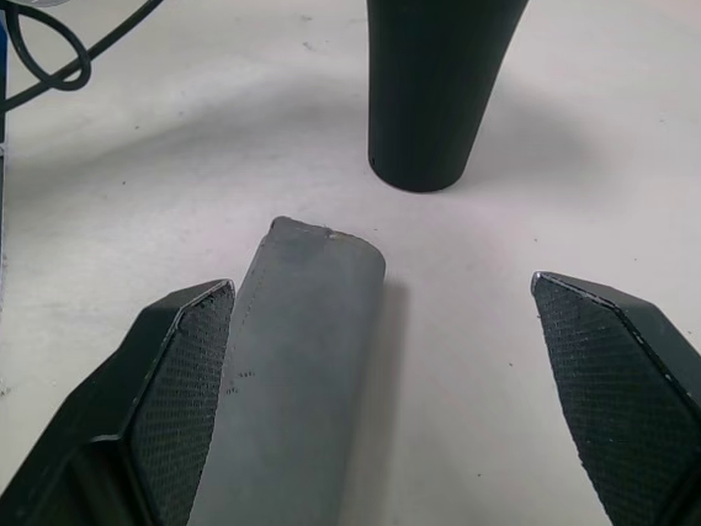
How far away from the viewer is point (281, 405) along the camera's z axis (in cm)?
14.6

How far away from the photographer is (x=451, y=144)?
0.789 feet

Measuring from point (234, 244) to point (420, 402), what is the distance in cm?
11.0

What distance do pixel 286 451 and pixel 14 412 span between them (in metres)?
0.11

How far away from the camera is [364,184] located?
0.856 feet

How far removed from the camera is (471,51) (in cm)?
20.3

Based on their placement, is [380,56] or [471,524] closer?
[471,524]

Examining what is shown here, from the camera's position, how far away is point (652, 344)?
0.226ft

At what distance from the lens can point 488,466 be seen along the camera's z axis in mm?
164

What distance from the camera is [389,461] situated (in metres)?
0.17

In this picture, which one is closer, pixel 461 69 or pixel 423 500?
pixel 423 500

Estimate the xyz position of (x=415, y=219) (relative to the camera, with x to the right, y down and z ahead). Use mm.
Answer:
(33, -21, 245)

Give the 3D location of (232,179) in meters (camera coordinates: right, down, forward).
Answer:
(-0.063, -0.044, 0.257)

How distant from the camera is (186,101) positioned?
0.999 ft

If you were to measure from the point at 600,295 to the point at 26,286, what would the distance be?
0.22 metres

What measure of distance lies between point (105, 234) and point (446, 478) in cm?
18.3

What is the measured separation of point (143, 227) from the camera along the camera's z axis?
231 mm

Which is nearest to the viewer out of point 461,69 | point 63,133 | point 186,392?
point 186,392

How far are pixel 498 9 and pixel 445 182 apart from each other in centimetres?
8.9

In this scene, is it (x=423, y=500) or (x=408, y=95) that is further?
(x=408, y=95)

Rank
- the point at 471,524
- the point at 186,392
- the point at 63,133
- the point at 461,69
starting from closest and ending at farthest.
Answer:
the point at 186,392
the point at 471,524
the point at 461,69
the point at 63,133

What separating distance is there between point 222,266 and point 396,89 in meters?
0.11

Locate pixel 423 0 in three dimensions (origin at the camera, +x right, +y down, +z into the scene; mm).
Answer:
(28, -101, 187)
